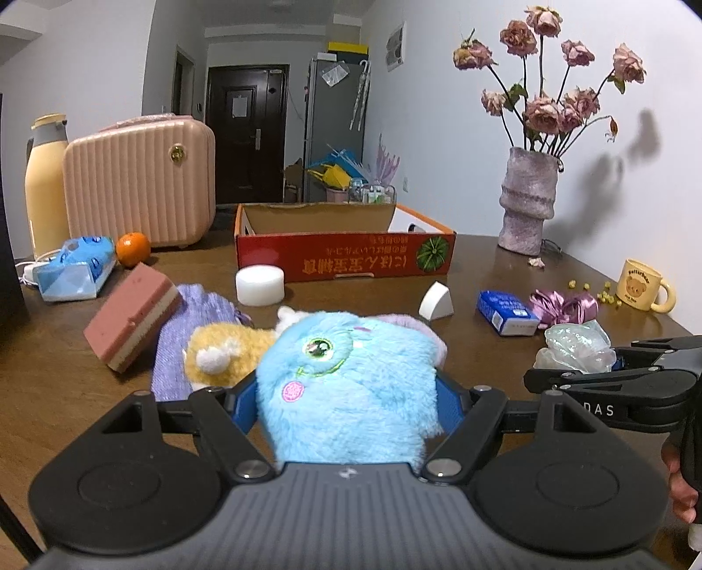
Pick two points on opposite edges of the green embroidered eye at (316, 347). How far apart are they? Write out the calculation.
Physical span ≈ 1.2 cm
Edge pixels: (306, 345), (333, 352)
Span in the image = √((333 − 306)² + (352 − 345)²) = 28 px
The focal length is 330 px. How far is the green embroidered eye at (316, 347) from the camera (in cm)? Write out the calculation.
Depth = focal length × physical span ÷ span in the image = 330 × 1.2 ÷ 28 = 14.1 cm
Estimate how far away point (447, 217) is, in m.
1.51
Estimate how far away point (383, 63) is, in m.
2.23
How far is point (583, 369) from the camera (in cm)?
18.3
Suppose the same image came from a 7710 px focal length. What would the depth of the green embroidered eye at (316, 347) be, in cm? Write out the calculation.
Depth = focal length × physical span ÷ span in the image = 7710 × 1.2 ÷ 28 = 330.4 cm
